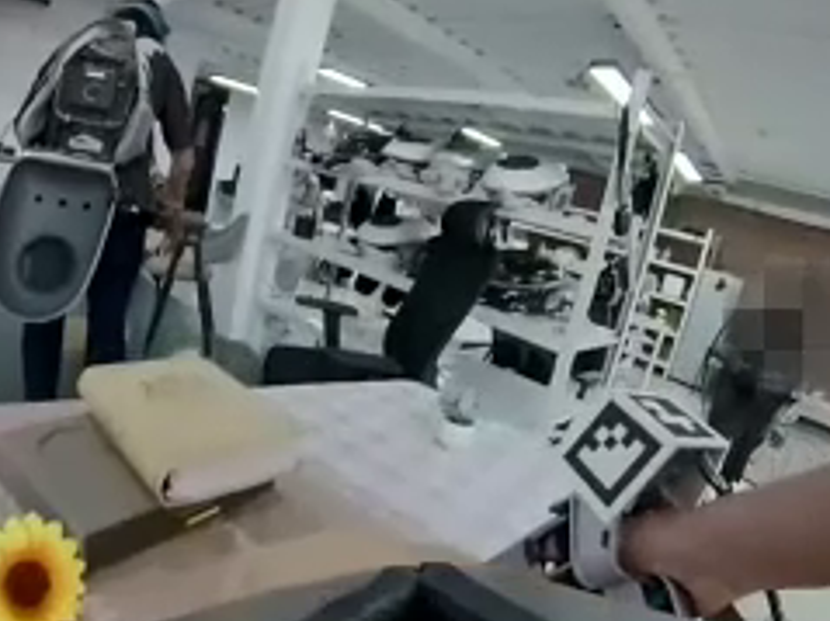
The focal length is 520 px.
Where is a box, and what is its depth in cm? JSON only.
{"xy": [185, 435], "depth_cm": 46.7}
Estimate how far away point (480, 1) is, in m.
3.472
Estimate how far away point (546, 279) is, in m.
2.259
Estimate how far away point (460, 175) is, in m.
2.209
